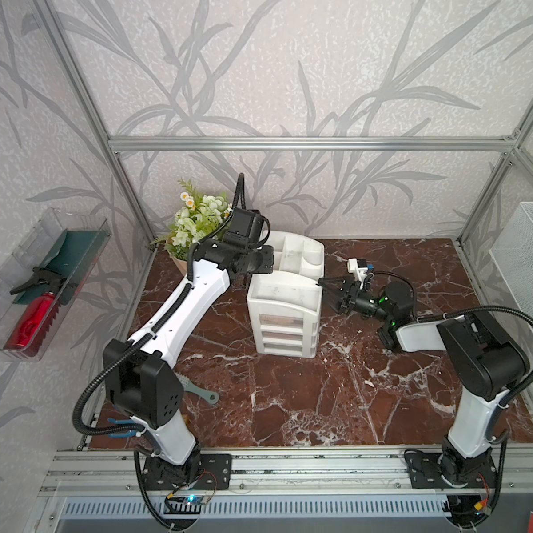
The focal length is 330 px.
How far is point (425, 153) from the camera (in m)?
1.018
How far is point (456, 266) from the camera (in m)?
1.157
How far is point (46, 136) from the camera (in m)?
0.755
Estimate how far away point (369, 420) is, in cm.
82.6
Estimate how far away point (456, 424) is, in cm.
64.0
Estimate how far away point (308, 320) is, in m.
0.775
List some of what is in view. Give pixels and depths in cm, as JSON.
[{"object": "red brush in tray", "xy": [29, 335], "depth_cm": 56.6}, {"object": "green card in tray", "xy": [75, 250], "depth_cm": 77.7}, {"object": "black clamp in tray", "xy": [53, 280], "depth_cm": 66.6}]
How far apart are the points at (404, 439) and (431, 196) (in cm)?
78.0
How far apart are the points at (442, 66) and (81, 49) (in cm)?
89.1
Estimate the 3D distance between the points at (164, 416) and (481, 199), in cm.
113.7
